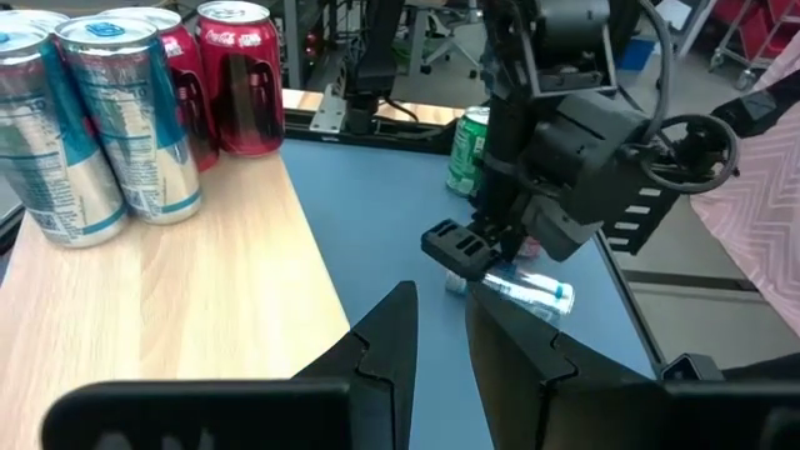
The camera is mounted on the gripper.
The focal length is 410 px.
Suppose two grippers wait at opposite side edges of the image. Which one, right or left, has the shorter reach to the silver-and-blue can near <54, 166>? Left
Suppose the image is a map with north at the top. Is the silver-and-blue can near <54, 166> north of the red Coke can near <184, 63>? No
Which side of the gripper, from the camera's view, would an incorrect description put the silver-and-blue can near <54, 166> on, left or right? Right
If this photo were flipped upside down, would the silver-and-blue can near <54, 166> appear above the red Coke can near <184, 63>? Yes
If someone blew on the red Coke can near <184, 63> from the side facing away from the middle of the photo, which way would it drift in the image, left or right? Right
